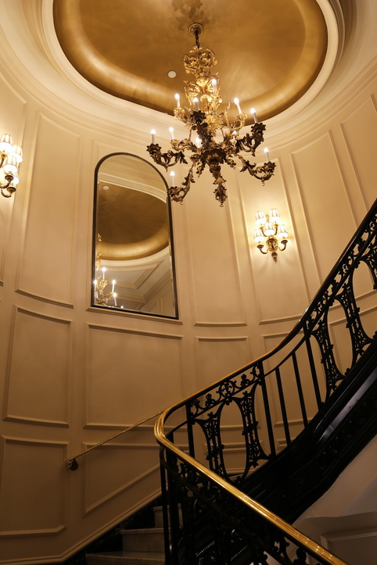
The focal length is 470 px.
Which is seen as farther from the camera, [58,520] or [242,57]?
[242,57]

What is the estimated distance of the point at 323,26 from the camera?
6.16 meters

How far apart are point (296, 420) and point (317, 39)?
5046mm

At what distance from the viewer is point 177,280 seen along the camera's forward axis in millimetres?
6382

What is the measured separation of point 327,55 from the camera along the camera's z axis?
6444mm

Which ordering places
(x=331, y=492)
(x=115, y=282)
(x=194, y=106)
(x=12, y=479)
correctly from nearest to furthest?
1. (x=331, y=492)
2. (x=12, y=479)
3. (x=194, y=106)
4. (x=115, y=282)

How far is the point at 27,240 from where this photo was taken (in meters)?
5.35

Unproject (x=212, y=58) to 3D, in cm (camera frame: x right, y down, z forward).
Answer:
(30, -282, 587)

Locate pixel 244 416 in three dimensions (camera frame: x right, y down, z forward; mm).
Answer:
(461, 1108, 3827)

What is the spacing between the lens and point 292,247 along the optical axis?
6.77 metres

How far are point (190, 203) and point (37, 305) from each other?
2.94 metres

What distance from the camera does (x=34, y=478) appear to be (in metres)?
4.35

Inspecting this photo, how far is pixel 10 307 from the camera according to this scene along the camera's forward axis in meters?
4.81

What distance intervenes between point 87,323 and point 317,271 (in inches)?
126

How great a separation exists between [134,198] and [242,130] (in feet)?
7.51

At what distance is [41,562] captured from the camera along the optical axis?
407 cm

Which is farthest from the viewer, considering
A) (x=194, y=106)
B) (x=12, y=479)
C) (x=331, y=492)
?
(x=194, y=106)

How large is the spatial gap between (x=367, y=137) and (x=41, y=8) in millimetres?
4442

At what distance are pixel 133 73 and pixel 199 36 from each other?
108 cm

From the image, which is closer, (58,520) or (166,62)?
(58,520)

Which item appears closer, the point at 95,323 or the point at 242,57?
the point at 95,323

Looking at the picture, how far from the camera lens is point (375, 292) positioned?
220 inches

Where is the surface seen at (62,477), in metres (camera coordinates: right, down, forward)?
(-1.22, 1.89, 4.54)
